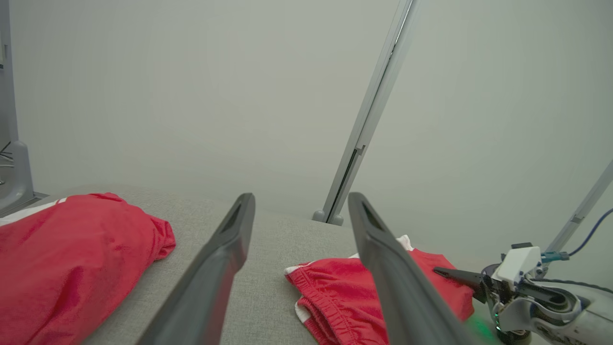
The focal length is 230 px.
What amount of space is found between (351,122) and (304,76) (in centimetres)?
19.2

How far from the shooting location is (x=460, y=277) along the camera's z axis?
0.339 metres

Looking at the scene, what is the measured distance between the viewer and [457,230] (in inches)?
35.49

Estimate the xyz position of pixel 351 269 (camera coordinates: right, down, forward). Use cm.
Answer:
(5.9, 11.5, 31.3)

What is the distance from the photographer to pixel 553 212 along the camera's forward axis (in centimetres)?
90.8

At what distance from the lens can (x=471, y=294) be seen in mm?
316

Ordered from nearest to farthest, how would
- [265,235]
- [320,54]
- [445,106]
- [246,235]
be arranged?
[246,235] → [265,235] → [320,54] → [445,106]

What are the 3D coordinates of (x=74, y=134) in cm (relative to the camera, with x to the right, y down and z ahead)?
(-67.0, -13.8, 64.5)

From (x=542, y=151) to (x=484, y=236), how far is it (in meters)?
0.373

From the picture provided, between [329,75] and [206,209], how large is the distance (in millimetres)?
495

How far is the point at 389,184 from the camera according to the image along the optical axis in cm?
80.8

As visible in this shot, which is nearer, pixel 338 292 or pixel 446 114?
pixel 338 292

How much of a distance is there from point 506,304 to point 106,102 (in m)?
0.939

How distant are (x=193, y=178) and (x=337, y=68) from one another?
54.7 cm

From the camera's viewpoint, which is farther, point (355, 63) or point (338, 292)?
point (355, 63)

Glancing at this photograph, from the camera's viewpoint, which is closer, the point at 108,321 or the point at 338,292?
the point at 108,321

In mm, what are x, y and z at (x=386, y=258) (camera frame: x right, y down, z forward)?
(24, 23, 72)

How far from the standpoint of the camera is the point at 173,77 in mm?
621

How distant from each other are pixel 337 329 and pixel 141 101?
2.418 feet

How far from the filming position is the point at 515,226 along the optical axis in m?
0.918

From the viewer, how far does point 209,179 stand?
0.743m

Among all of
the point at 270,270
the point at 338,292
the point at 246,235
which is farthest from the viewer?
the point at 270,270

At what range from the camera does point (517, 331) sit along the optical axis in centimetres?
27.7
